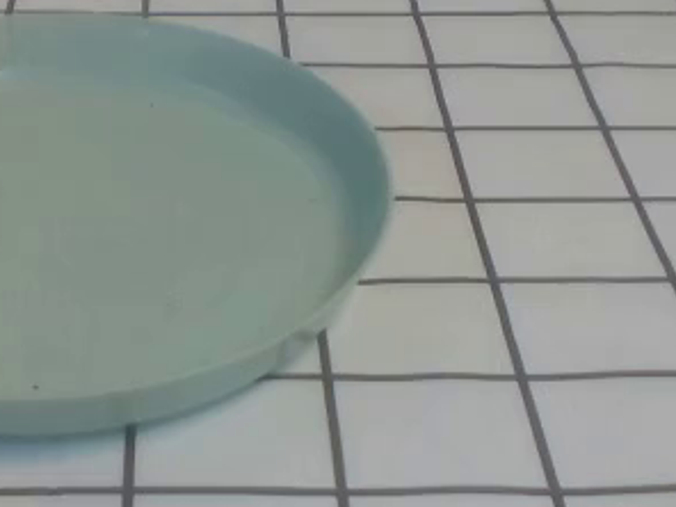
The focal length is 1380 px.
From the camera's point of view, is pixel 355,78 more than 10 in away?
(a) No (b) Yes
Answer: (b) Yes
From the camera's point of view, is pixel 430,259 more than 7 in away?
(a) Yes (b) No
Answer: (a) Yes
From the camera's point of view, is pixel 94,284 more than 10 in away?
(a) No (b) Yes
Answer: (b) Yes
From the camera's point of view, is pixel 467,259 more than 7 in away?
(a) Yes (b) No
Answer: (a) Yes
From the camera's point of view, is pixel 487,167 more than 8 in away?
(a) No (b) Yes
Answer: (b) Yes
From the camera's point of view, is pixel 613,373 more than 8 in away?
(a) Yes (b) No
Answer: (a) Yes
